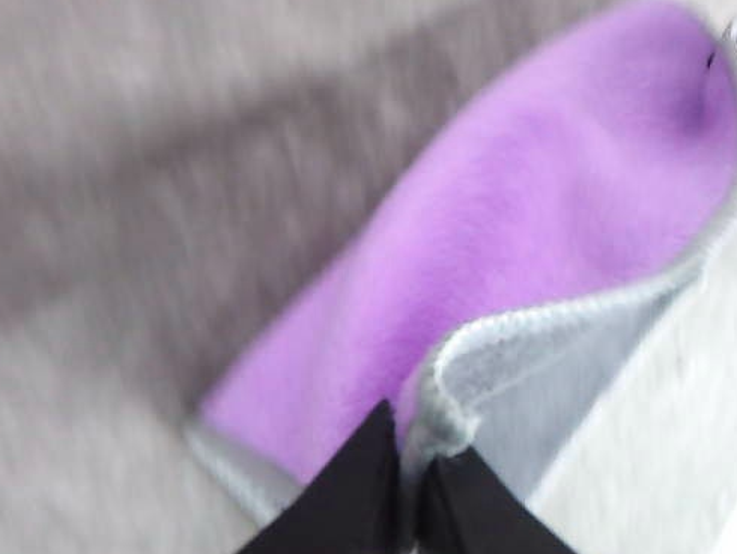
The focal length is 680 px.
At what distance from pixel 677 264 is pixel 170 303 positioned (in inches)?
5.72

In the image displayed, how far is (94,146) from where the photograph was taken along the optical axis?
0.158m

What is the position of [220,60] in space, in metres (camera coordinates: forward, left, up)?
(0.173, 0.037, 0.054)

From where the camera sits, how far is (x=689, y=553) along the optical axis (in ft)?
1.200

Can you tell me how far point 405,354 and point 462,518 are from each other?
0.331 feet

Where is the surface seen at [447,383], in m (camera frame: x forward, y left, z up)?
(0.117, -0.014, -0.018)

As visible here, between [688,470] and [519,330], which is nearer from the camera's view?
[519,330]

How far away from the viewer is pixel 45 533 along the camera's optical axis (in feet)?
0.533

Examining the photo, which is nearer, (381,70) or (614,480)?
(381,70)

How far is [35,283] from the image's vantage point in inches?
6.08

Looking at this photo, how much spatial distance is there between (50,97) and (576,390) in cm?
21.7

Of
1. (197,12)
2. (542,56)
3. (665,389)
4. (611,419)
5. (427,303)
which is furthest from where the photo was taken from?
(665,389)

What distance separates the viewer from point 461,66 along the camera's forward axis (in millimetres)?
218

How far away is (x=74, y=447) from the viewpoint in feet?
0.538

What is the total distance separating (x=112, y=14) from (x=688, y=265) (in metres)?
0.170

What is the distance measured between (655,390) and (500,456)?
4.70 inches

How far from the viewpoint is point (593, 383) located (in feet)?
0.936

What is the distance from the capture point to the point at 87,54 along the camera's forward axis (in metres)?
0.155

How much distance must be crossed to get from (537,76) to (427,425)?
0.167 meters

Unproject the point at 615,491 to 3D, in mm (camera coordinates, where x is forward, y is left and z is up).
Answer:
(314, -114, -99)

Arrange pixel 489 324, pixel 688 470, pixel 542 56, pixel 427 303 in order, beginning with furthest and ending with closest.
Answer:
1. pixel 688 470
2. pixel 542 56
3. pixel 427 303
4. pixel 489 324

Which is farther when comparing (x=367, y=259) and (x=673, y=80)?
(x=673, y=80)

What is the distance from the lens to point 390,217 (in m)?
0.205
